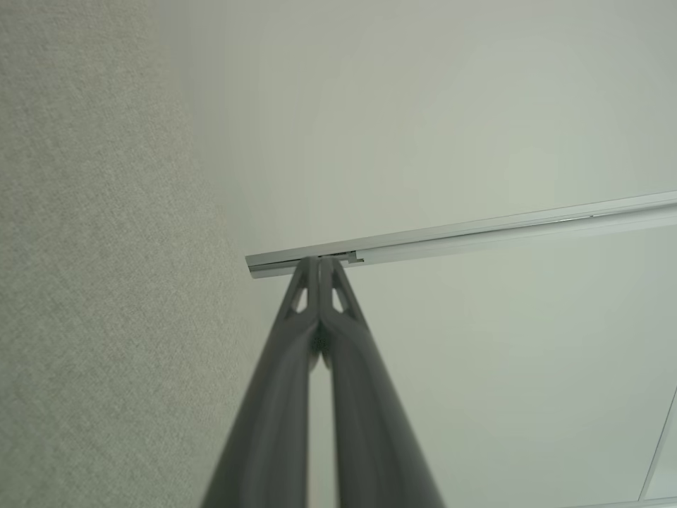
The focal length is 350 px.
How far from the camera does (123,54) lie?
244 millimetres

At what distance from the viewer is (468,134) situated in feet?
2.052

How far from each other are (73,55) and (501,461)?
4.073 ft

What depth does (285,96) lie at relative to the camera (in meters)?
0.610

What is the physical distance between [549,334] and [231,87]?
0.859m

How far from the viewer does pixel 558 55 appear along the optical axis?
1.850 feet

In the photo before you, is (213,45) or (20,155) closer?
(20,155)

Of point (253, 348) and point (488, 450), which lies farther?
point (488, 450)

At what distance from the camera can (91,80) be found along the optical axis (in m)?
0.206

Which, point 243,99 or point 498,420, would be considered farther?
point 498,420

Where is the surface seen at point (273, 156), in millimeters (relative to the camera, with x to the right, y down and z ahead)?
(-126, -189, 657)

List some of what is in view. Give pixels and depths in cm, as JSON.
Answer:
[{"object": "metal rail", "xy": [511, 226], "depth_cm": 70.0}]

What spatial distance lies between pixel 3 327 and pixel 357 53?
602 millimetres

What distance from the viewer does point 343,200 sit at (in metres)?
0.691

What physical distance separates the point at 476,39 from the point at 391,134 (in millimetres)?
202

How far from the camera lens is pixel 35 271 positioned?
0.154 meters

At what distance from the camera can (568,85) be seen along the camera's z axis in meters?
0.582

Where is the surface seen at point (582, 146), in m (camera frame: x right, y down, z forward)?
(0.446, -0.197, 0.625)
